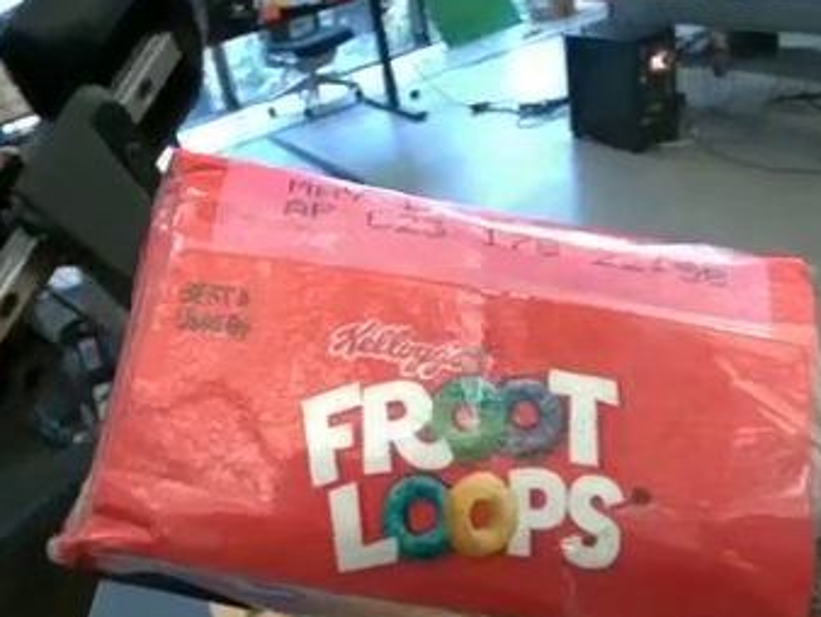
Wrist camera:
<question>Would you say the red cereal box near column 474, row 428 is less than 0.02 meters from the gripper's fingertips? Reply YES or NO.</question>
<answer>NO</answer>
